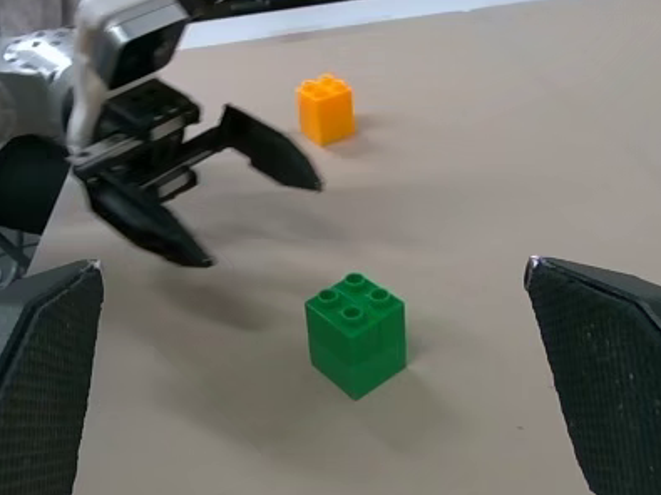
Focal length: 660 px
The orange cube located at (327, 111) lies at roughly 46.8 centimeters from the camera.
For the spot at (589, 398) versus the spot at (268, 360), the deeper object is the spot at (268, 360).
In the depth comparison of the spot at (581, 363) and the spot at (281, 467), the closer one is the spot at (581, 363).
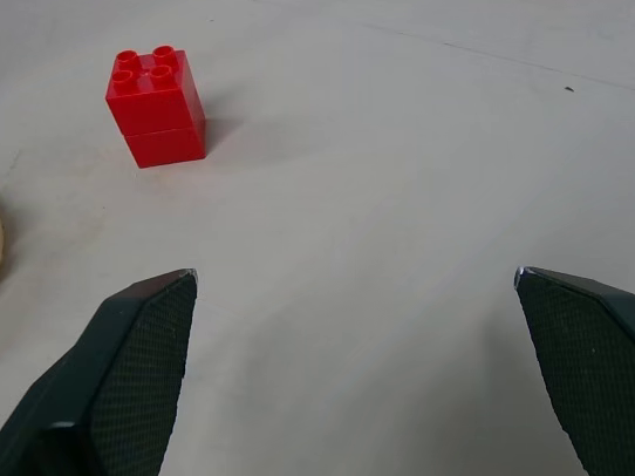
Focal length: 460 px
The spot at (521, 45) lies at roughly 22.9 centimeters from the camera.
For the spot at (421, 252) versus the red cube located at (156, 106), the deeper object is the red cube located at (156, 106).
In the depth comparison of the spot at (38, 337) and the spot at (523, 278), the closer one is the spot at (523, 278).
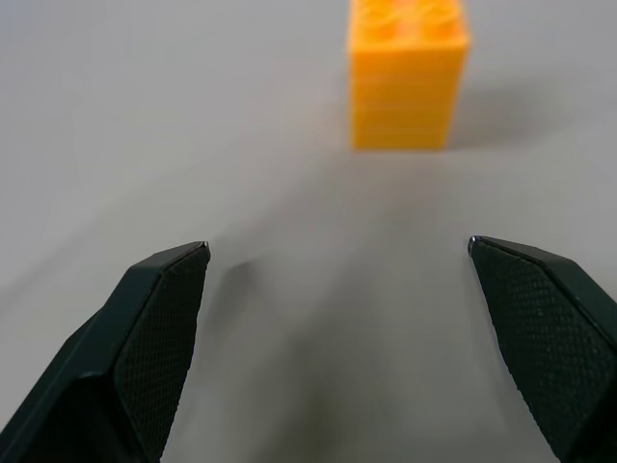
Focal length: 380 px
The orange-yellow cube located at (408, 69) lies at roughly 9.8 centimeters from the camera.
